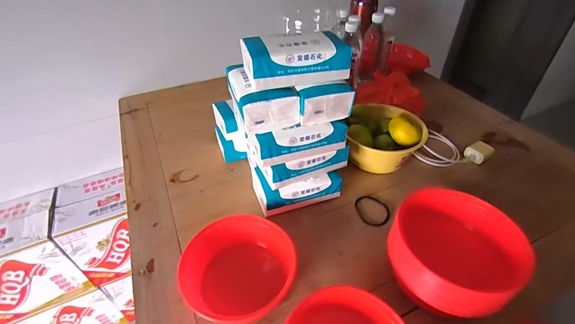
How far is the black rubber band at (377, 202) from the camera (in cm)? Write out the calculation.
Edges: (355, 210), (390, 210)
Physical size ≈ 6.8 cm
Size in the image = 390 - 355 = 35 px
Focal length ≈ 300 px
Distance = focal length · physical size / size in the image = 300 · 6.8 / 35 = 58.3 cm
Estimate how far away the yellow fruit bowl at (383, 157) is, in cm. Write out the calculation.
Edges: (346, 137), (428, 137)
Physical size ≈ 18.1 cm
Size in the image = 428 - 346 = 82 px
Distance = focal length · physical size / size in the image = 300 · 18.1 / 82 = 66.2 cm
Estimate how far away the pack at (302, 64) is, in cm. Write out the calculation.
Edges: (243, 64), (352, 53)
Physical size ≈ 17.5 cm
Size in the image = √((352 - 243)² + (64 - 53)²) = 110 px
Distance = focal length · physical size / size in the image = 300 · 17.5 / 110 = 47.7 cm
